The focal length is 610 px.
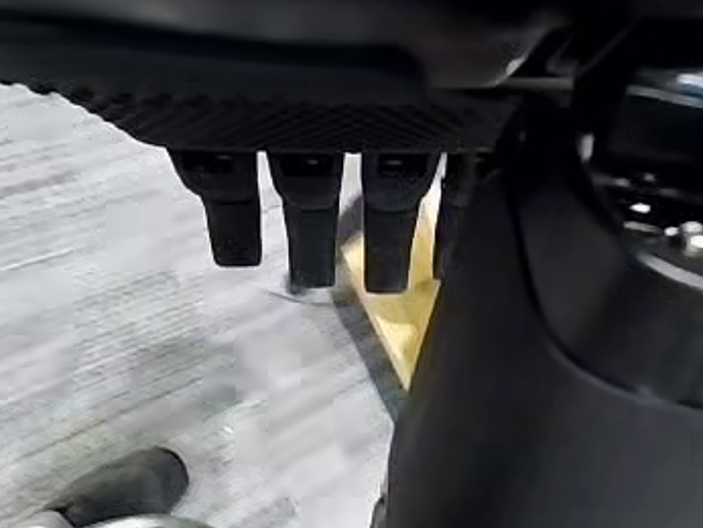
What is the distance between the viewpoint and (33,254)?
53.7 cm

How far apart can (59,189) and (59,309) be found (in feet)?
0.351

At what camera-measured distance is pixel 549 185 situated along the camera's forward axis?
0.181 feet

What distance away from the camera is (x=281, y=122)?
83 millimetres

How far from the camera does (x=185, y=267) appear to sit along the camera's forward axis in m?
0.580

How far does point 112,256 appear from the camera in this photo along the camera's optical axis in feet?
1.833

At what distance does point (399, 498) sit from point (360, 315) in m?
0.560

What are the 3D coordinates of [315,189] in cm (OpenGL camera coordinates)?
(-0.9, 1.9, -15.9)

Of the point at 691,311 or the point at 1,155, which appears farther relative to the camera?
the point at 1,155

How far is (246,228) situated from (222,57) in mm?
109

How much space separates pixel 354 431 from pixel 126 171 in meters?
0.331

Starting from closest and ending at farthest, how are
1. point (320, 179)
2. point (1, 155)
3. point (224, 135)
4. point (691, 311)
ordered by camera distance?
point (691, 311), point (224, 135), point (320, 179), point (1, 155)

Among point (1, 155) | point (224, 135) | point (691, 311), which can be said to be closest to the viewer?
point (691, 311)

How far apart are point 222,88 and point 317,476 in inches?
22.33

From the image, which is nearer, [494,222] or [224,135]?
[494,222]

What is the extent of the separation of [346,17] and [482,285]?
29 mm

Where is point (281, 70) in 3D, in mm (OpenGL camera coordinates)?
(-7, 20, -64)

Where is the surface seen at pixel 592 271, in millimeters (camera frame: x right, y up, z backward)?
(20, -1, -52)

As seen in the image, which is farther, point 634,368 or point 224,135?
point 224,135

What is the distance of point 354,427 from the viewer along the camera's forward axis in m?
0.612

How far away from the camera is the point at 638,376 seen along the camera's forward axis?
51 mm

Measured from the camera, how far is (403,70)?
62 mm

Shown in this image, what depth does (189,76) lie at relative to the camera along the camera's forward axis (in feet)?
0.219
